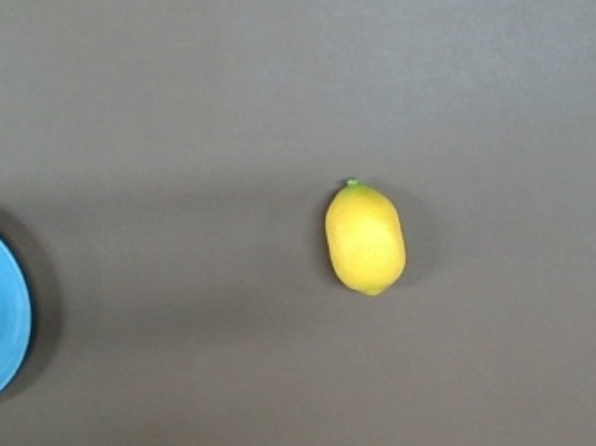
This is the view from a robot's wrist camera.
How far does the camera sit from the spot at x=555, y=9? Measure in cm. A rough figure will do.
53

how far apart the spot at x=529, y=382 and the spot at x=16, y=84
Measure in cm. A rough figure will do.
50

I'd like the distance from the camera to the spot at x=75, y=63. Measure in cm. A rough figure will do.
57

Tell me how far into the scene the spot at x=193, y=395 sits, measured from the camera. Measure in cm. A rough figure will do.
62

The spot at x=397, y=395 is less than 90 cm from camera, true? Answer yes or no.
yes

